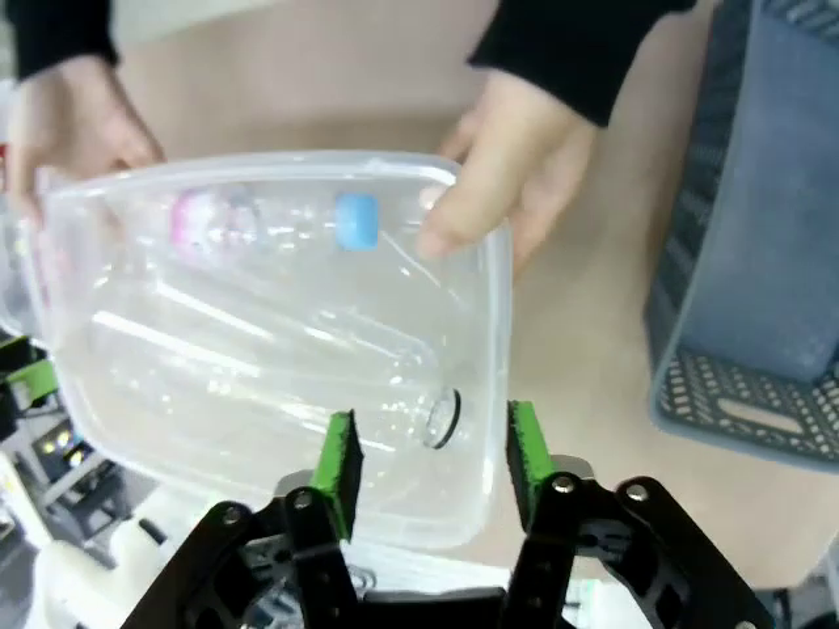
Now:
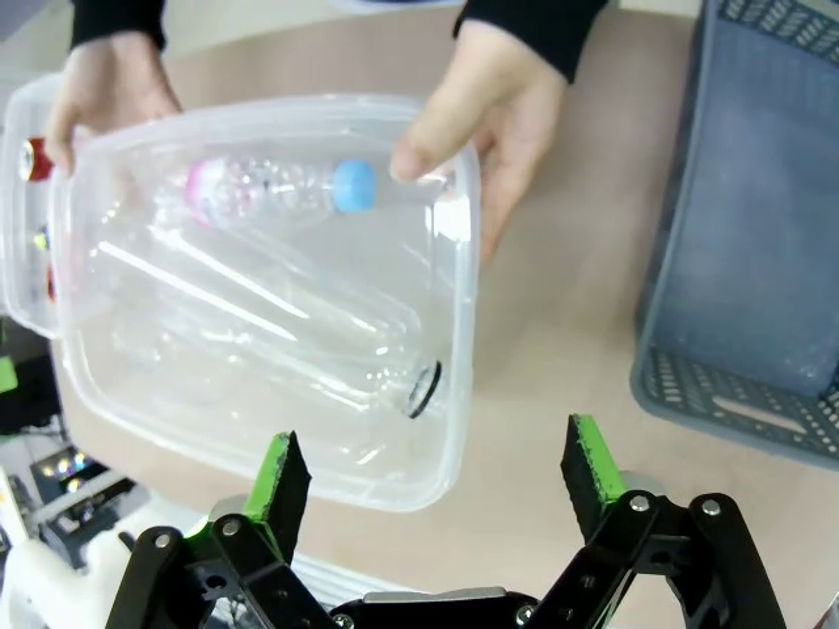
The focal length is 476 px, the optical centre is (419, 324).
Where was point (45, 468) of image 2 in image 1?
[46, 444]
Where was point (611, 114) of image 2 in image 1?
[623, 105]
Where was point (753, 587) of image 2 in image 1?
on the gripper
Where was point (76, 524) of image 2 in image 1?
[83, 495]
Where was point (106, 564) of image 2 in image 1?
[134, 555]
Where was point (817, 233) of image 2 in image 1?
[824, 230]
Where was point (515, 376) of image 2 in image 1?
[525, 367]
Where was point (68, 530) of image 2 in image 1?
[75, 500]
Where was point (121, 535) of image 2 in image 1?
[142, 523]
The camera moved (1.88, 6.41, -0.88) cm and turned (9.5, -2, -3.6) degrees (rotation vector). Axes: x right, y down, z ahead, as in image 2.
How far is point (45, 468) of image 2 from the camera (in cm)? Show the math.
Match in image 1: (46, 444)
Lens distortion: too large to triangulate
Depth ≈ 175.7 cm
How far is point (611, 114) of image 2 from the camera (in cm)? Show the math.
Match in image 1: (623, 105)
Lens distortion: too large to triangulate
Depth ≈ 32.3 cm
